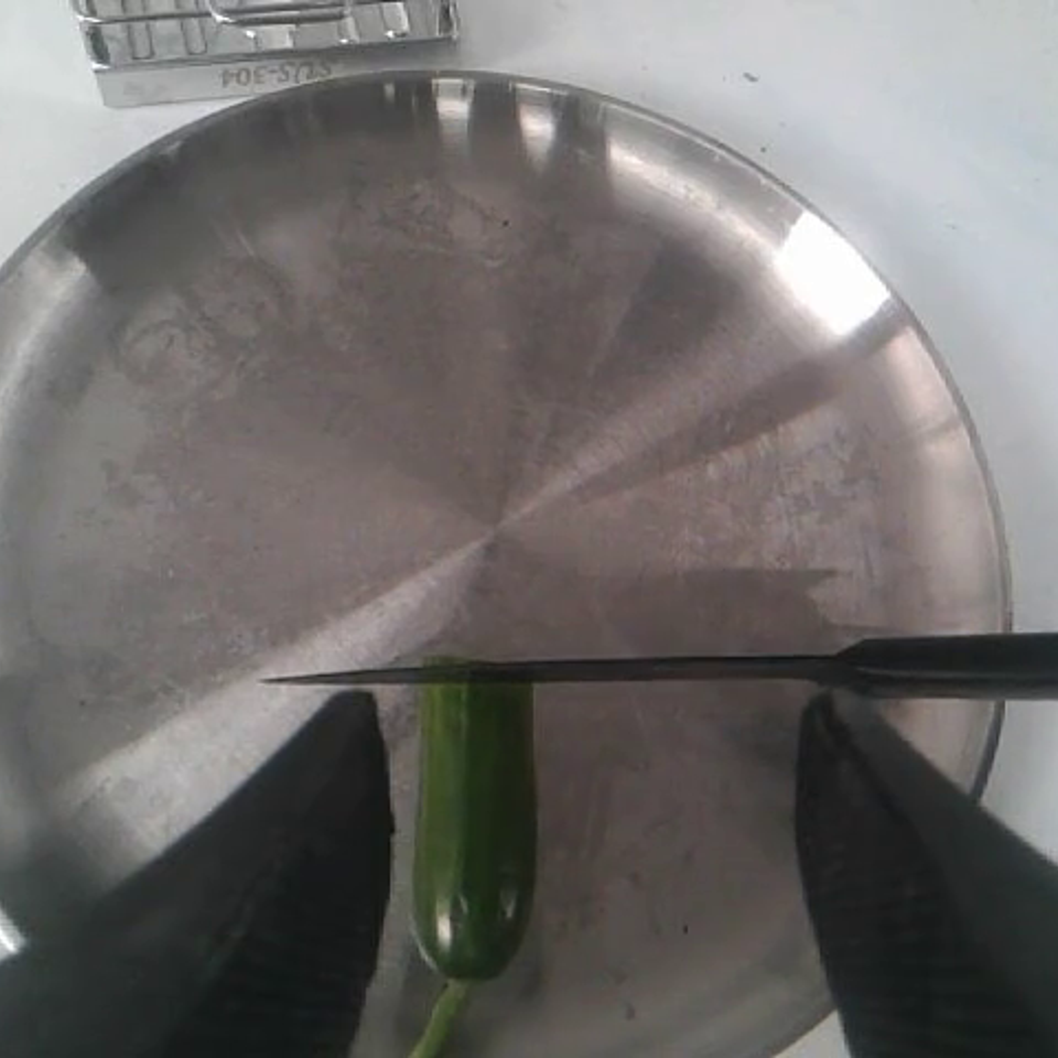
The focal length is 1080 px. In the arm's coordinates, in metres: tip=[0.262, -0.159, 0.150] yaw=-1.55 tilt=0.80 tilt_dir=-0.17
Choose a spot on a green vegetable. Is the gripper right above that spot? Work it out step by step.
Green vegetable: pixel (474, 840)
Spot straight below the gripper: (474, 862)
Gap right in the image ≈ -0.001 m
Gap up in the image ≈ 0.005 m
Image right, in the arm's axes = (cos(yaw), sin(yaw)) = (cos(-1.55), sin(-1.55)) = (0.021, -1.000)
Image up, in the arm's axes = (-sin(yaw), cos(yaw)) = (1.000, 0.021)
Move = gap right × image right + gap up × image up = -0.001 × (0.021, -1.000) + 0.005 × (1.000, 0.021) = (0.005, 0.001) m
Target = tip + move = (0.262, -0.159) + (0.005, 0.001) = (0.267, -0.158) m
Distance to move = √(0.005² + 0.001²) = 0.005 m
Lined up (within 0.02 m)? 0.005 < 0.02, so yes
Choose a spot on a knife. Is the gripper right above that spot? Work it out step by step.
Knife: pixel (759, 666)
Spot straight below the gripper: (474, 862)
Gap right in the image ≈ 0.071 m
Gap up in the image ≈ 0.050 m
Image right, in the arm's axes = (cos(yaw), sin(yaw)) = (cos(-1.55), sin(-1.55)) = (0.021, -1.000)
Image up, in the arm's axes = (-sin(yaw), cos(yaw)) = (1.000, 0.021)
Move = gap right × image right + gap up × image up = 0.071 × (0.021, -1.000) + 0.050 × (1.000, 0.021) = (0.051, -0.070) m
Target = tip + move = (0.262, -0.159) + (0.051, -0.070) = (0.313, -0.229) m
Distance to move = √(0.051² + (-0.070)²) = 0.087 m
Lined up (within 0.02 m)? 0.087 ≥ 0.02, so no
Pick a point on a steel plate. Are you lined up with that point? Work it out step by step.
Steel plate: pixel (428, 331)
Spot straight below the gripper: (474, 862)
Gap right in the image ≈ -0.017 m
Gap up in the image ≈ 0.137 m
Image right, in the arm's axes = (cos(yaw), sin(yaw)) = (cos(-1.55), sin(-1.55)) = (0.021, -1.000)
Image up, in the arm's axes = (-sin(yaw), cos(yaw)) = (1.000, 0.021)
Move = gap right × image right + gap up × image up = -0.017 × (0.021, -1.000) + 0.137 × (1.000, 0.021) = (0.137, 0.020) m
Target = tip + move = (0.262, -0.159) + (0.137, 0.020) = (0.399, -0.139) m
Distance to move = √(0.137² + 0.020²) = 0.138 m
Lined up (within 0.02 m)? 0.138 ≥ 0.02, so no
